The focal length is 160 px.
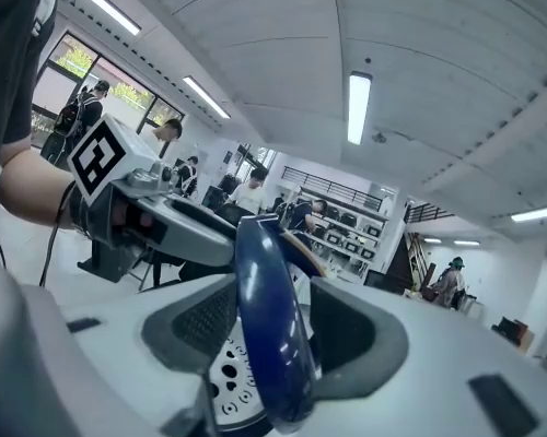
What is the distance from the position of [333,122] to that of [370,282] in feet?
8.196

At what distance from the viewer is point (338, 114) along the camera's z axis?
204.8 centimetres

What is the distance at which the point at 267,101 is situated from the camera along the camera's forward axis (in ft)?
7.887

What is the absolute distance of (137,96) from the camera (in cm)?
250.7

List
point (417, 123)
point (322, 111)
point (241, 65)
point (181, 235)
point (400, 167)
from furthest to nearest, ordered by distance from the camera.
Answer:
point (400, 167)
point (322, 111)
point (241, 65)
point (417, 123)
point (181, 235)

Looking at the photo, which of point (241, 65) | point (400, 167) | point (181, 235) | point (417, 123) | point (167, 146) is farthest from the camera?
point (167, 146)

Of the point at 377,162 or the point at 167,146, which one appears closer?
the point at 377,162

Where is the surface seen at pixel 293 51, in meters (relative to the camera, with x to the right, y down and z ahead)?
(0.225, -1.808, 1.274)

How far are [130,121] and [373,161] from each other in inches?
215.26

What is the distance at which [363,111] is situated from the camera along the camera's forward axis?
1.382m

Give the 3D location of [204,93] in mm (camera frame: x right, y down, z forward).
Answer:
(-1223, -2151, 2266)

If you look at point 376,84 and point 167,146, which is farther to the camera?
point 167,146

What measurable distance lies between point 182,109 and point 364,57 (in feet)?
14.080

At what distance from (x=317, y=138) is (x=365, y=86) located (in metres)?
1.990

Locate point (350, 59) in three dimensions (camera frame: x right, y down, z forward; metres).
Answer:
(0.785, -1.569, 1.121)

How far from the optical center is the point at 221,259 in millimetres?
150

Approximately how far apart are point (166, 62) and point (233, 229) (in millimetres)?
3958

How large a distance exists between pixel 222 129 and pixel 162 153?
1.856 meters

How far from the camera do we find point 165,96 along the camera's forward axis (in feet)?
9.594

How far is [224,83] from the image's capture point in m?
2.196

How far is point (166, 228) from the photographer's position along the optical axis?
0.134 meters

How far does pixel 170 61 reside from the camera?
1.946 m

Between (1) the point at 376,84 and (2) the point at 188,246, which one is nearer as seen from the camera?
(2) the point at 188,246
